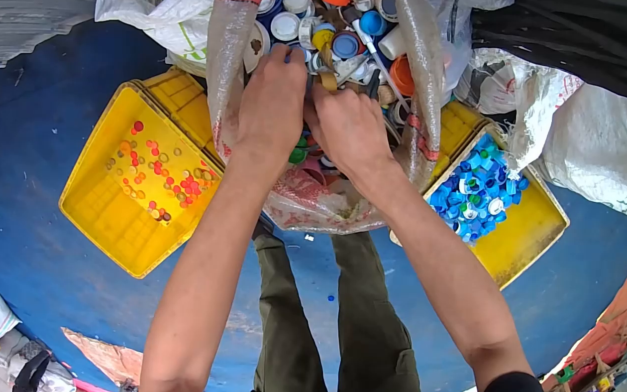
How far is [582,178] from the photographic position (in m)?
0.50

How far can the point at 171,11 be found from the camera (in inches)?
13.59

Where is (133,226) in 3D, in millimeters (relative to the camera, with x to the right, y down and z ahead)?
(-722, 124, 1075)

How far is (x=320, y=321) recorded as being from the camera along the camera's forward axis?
4.915ft

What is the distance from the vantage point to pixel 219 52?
0.28m

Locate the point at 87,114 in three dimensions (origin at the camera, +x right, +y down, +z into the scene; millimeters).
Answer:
(-918, -336, 962)

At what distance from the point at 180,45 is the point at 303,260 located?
1.03 metres

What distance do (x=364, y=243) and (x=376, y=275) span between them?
10.3cm

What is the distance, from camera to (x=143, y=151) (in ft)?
3.33

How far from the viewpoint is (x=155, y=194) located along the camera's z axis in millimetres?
1123

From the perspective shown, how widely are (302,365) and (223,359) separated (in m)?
1.69

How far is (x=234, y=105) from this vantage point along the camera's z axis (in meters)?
0.34

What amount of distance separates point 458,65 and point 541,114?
0.19 meters

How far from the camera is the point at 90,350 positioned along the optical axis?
2.18 metres

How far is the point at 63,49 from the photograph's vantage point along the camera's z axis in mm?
791

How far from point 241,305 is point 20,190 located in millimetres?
1499

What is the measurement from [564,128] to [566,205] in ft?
2.84

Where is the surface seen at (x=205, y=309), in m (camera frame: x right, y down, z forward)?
(-0.097, 0.103, 0.252)

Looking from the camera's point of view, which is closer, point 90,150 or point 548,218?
point 90,150
